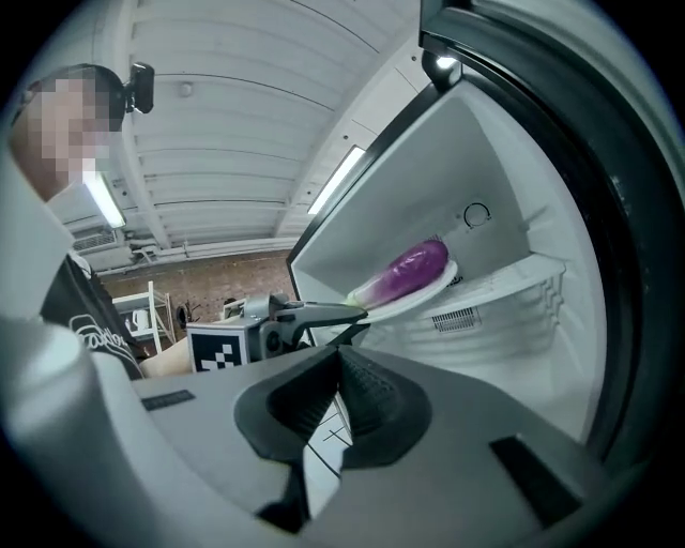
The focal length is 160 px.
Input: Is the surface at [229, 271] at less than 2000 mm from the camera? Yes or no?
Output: no
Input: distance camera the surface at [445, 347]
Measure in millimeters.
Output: About 300 mm from the camera.
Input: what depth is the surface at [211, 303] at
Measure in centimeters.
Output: Approximately 210.5 cm.
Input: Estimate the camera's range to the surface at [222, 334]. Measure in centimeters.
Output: About 10.3 cm from the camera.
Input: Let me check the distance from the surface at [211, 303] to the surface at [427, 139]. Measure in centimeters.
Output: Close to 296.4 cm.
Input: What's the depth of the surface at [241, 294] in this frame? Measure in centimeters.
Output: I'd estimate 242.6 cm.
